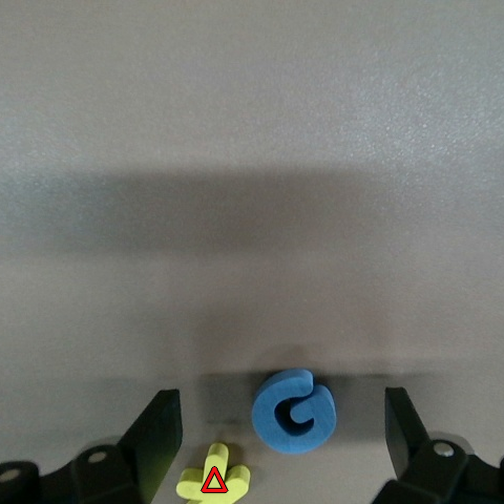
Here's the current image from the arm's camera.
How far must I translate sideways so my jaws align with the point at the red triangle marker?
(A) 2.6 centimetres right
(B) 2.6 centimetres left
(B) 2.6 centimetres left
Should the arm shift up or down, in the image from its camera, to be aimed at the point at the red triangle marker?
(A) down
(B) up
(A) down
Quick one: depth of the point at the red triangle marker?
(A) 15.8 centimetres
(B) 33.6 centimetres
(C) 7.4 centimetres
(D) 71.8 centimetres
(A) 15.8 centimetres
